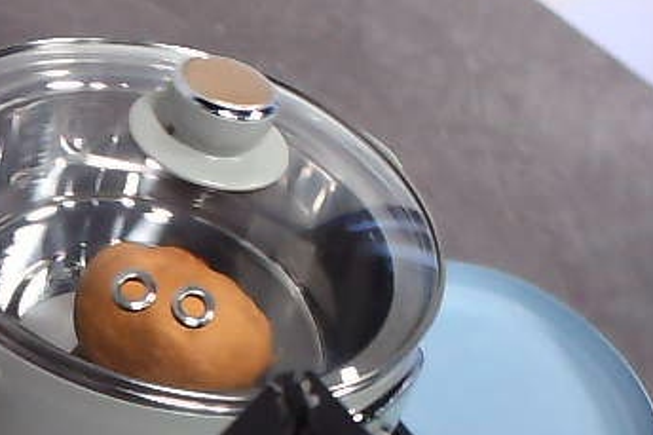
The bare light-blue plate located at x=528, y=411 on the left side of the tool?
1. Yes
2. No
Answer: 2
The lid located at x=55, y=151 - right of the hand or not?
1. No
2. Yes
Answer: 1
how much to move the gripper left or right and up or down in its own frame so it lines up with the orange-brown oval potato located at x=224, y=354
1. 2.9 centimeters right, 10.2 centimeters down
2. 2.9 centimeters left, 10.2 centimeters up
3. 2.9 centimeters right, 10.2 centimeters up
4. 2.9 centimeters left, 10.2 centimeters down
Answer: 4
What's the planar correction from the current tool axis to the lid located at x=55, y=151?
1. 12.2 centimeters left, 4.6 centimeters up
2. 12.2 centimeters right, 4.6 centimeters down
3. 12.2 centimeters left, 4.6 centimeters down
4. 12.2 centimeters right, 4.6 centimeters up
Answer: 3
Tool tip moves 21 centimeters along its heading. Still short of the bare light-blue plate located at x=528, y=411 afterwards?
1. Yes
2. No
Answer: 1
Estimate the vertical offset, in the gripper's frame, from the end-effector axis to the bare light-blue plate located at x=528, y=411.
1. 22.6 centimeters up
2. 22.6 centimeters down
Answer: 2
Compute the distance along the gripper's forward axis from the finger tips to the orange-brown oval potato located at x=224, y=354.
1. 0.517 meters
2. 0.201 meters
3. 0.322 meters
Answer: 2
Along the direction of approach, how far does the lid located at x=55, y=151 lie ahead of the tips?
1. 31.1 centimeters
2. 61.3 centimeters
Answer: 1
